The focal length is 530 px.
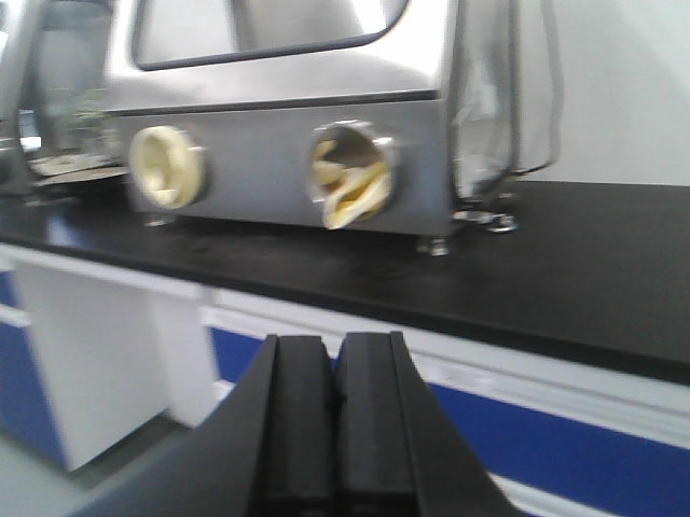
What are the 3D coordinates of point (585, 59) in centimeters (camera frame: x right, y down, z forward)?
(50.7, -35.1, 107.2)

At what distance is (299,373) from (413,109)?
64.7 centimetres

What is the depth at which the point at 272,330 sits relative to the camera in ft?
2.50

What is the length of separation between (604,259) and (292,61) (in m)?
0.51

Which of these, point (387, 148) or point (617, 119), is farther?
point (617, 119)

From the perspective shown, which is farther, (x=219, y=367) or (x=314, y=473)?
(x=219, y=367)

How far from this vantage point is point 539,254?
0.74 m

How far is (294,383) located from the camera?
0.10 meters

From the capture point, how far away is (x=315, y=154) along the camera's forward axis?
0.79 m

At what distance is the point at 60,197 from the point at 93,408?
0.57 m

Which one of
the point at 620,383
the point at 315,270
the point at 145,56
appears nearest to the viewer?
the point at 620,383

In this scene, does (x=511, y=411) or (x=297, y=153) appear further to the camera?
(x=297, y=153)

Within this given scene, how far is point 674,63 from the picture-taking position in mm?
996

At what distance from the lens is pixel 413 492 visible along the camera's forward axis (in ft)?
0.24

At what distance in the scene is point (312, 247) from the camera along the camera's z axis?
2.822 ft

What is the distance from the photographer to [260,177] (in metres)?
0.89

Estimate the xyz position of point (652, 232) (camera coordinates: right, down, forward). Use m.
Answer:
(0.467, -0.004, 0.782)

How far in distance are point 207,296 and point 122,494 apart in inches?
30.49

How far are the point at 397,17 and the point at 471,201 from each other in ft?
0.91

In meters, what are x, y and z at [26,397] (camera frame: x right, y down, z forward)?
(-0.812, 0.434, 1.421)

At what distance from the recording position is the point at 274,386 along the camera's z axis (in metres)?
0.10

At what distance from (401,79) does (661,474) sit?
1.712 ft

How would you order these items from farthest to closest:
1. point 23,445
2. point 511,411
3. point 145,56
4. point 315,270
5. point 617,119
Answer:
point 23,445 > point 617,119 > point 145,56 > point 315,270 > point 511,411
